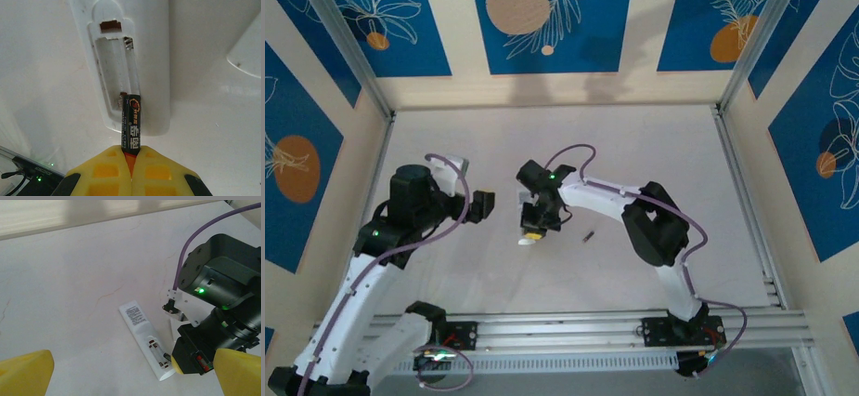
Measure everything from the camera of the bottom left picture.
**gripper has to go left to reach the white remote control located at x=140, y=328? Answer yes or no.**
no

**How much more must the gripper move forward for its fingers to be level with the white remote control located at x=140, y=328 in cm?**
roughly 22.4cm

